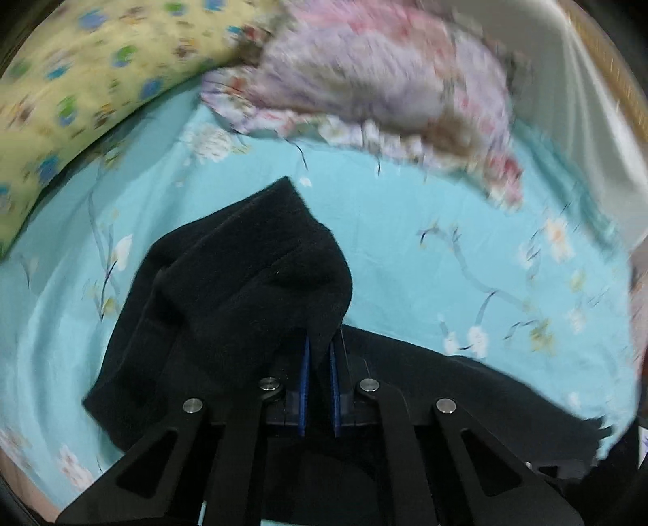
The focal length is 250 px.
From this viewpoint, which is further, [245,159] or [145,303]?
[245,159]

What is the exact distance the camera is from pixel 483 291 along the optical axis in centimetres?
21.7

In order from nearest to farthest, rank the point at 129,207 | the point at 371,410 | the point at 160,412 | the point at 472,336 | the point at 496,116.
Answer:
the point at 371,410
the point at 160,412
the point at 129,207
the point at 472,336
the point at 496,116

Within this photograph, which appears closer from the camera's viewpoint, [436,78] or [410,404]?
[410,404]

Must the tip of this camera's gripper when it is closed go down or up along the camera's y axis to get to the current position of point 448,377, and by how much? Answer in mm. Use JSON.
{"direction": "down", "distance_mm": 45}

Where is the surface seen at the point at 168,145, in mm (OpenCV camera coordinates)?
(-152, -127, 194)

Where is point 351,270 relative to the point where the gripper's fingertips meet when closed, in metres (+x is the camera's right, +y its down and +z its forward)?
(0.026, -0.036, 0.067)

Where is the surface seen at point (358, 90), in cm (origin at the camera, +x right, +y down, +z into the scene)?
(4.4, -20.5, 22.5)

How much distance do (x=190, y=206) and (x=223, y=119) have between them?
11.3cm

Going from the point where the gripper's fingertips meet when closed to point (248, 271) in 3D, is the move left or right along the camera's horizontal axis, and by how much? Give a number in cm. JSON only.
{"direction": "left", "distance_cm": 3.6}

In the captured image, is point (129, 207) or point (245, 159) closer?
point (129, 207)

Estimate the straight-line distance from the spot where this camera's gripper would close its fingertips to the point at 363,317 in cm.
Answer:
6.4

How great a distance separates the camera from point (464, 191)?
26.0 cm

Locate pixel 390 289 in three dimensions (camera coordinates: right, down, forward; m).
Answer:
(0.058, 0.014, 0.197)

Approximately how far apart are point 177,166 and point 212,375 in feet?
0.578

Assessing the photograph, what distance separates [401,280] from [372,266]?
0.028 meters

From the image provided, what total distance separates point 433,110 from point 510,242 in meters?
0.193

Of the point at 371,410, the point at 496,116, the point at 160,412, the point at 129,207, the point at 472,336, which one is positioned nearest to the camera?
the point at 371,410

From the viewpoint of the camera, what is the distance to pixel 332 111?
0.810 ft

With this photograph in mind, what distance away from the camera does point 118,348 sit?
126 mm

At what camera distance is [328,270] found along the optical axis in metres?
0.122

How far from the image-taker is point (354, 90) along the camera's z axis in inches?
8.88

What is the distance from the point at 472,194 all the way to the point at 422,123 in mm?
109

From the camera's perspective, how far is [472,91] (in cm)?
21.5

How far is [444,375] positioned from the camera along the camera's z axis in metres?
0.160

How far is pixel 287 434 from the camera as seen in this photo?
63mm

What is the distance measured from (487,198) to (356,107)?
0.672 ft
